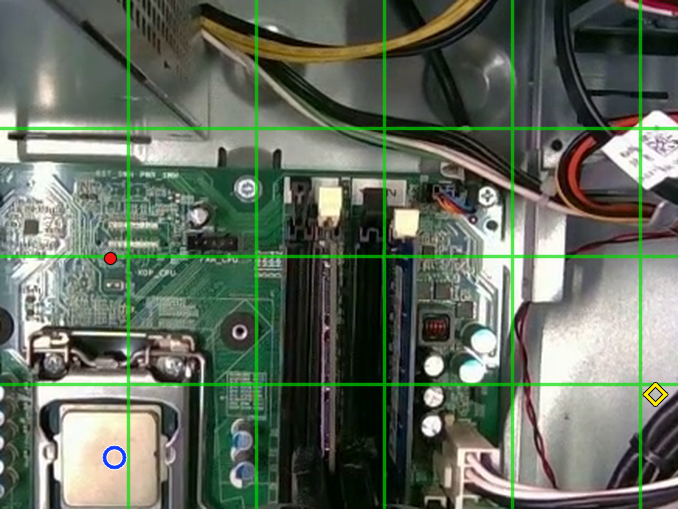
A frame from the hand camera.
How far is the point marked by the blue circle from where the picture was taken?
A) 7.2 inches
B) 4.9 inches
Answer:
A
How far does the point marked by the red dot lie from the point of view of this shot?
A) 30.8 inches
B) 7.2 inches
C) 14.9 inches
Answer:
B
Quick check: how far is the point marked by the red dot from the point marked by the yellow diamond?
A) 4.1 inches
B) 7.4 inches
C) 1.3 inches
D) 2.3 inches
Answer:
B
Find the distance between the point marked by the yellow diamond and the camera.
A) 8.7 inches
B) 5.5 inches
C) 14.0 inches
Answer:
A
